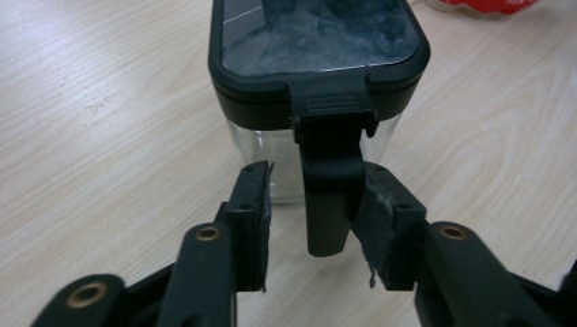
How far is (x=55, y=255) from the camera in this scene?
156 millimetres

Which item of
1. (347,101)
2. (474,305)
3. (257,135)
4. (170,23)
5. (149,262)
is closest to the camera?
(474,305)

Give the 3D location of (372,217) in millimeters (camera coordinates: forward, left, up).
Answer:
(82, -23, -15)

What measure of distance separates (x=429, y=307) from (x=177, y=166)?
15.5 cm

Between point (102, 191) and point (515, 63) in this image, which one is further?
point (515, 63)

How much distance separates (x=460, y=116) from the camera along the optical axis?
190 millimetres

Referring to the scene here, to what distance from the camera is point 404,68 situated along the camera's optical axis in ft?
0.316

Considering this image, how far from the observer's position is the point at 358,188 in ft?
0.274

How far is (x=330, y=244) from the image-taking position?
10.6cm

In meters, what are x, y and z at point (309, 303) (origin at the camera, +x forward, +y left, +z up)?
(0.138, -0.010, -0.065)

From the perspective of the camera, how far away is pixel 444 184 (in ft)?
0.546

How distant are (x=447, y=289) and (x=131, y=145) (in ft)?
0.635

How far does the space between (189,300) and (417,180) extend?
0.148 metres

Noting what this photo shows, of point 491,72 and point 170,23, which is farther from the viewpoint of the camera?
point 170,23

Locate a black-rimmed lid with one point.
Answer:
[316, 41]

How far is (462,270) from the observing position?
0.189ft

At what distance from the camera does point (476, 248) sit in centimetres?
6.4

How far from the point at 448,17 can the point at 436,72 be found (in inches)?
2.86
